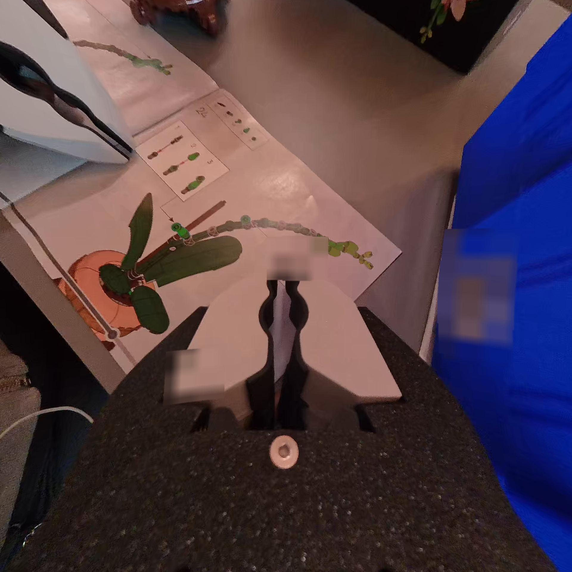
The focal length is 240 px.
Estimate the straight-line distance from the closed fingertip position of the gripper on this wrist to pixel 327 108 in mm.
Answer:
152

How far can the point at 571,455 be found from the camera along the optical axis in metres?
0.063

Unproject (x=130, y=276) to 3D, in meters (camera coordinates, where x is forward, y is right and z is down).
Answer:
(0.148, -0.096, -0.006)

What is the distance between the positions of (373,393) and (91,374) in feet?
0.947

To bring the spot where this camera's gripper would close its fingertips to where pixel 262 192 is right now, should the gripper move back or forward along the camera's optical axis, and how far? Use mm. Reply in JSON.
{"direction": "forward", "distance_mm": 29}

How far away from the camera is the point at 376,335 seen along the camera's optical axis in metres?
0.083

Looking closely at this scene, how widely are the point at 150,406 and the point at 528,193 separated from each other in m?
0.163

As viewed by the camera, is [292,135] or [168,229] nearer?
[168,229]

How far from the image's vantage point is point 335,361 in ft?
0.240

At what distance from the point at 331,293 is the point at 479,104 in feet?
0.825

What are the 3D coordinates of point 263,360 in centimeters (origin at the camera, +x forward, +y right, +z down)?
(7.3, -0.7, 2.3)

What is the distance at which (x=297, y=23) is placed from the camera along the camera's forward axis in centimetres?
22.8

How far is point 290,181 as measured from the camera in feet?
0.579

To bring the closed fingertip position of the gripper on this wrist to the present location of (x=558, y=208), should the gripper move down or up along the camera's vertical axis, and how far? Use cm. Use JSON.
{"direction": "up", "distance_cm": 1.8}

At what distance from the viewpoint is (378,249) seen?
0.545ft

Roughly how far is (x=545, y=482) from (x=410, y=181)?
181 millimetres

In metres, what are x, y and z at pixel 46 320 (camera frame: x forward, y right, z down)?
(0.257, -0.256, 0.037)

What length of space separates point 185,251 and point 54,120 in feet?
0.333

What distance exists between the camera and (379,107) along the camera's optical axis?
20.4cm

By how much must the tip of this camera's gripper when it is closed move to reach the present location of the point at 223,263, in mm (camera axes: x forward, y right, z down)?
(12, -39, -4)

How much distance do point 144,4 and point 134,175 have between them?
158mm

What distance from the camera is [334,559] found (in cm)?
3.7

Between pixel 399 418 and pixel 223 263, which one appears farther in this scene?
pixel 223 263

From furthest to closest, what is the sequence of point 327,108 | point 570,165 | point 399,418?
point 327,108 → point 570,165 → point 399,418

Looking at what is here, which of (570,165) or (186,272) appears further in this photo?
(186,272)

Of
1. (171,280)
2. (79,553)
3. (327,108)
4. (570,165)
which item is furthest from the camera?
(327,108)

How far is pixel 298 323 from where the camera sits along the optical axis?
0.334 feet
